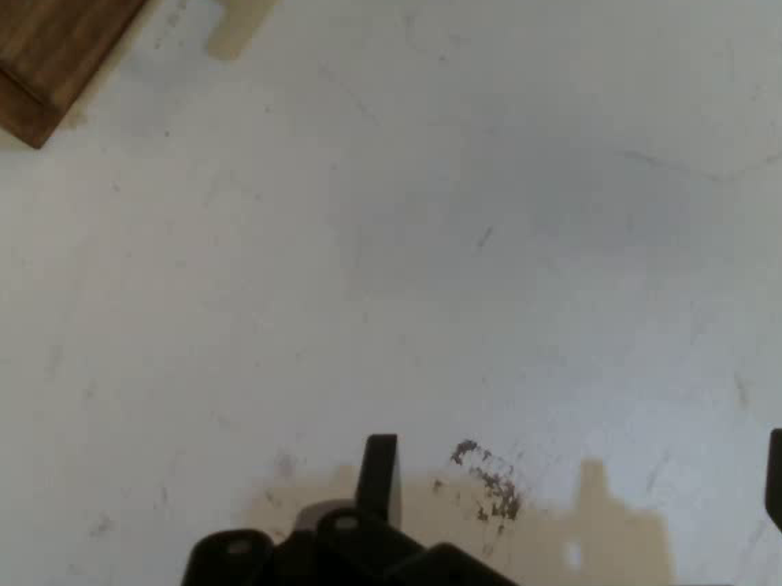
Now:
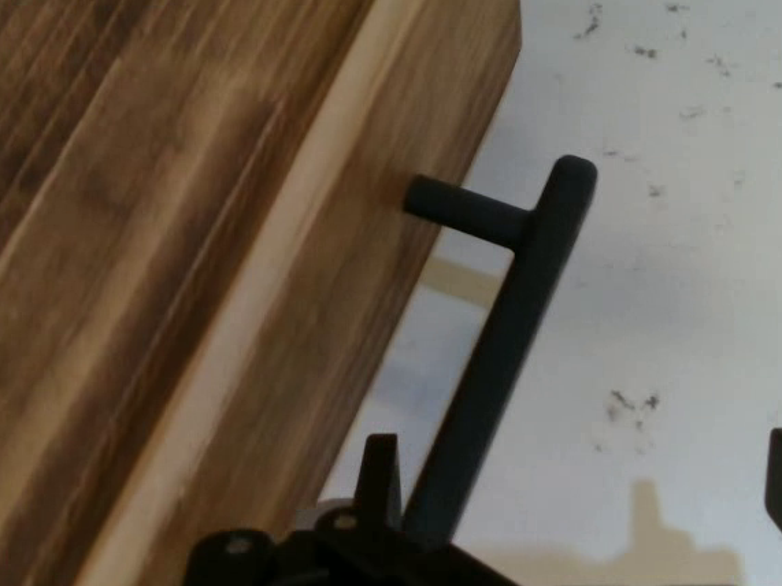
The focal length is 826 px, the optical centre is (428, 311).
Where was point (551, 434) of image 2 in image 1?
out of view
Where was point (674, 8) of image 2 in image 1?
out of view
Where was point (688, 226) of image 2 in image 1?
out of view
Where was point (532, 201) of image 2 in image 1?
out of view
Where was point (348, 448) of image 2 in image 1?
out of view
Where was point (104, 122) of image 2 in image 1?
out of view
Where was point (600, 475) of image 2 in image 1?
out of view
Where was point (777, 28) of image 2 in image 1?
out of view
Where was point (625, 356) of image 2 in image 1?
out of view
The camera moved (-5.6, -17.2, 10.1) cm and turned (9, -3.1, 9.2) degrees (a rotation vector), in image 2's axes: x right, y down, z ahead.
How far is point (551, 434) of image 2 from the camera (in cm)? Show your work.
Same point in image 1: out of view, so can't triangulate
Depth by eye ≈ 30.3 cm
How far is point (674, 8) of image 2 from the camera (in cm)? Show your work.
Same point in image 1: out of view, so can't triangulate
Depth by eye ≈ 35.5 cm
